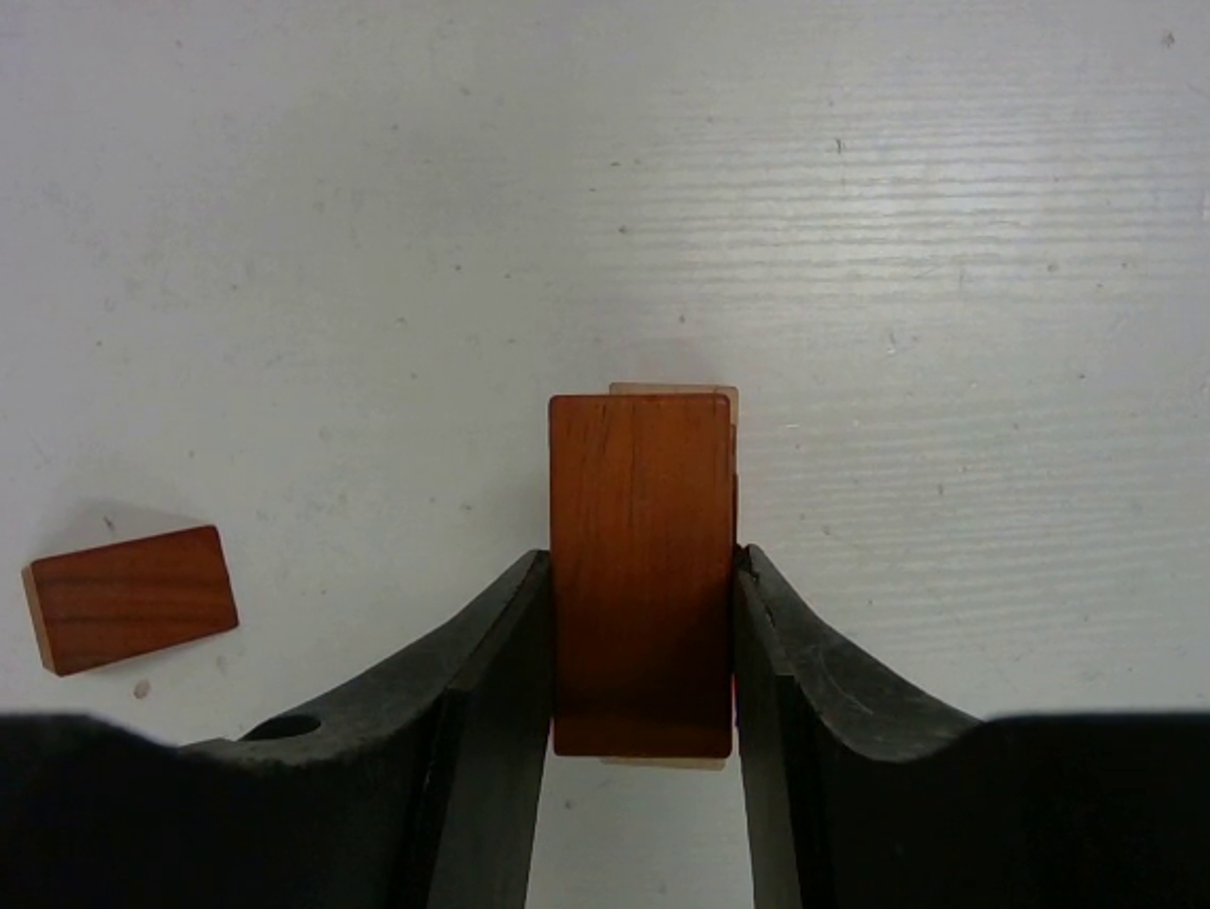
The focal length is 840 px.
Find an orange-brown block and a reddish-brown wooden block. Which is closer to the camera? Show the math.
Orange-brown block: at (644, 464), depth ~ 13.6 cm
Reddish-brown wooden block: at (122, 602), depth ~ 21.1 cm
Depths: 13.6 < 21.1
Answer: orange-brown block
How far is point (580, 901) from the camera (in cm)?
22.5
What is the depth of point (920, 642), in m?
0.218
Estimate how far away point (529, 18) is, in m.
0.221
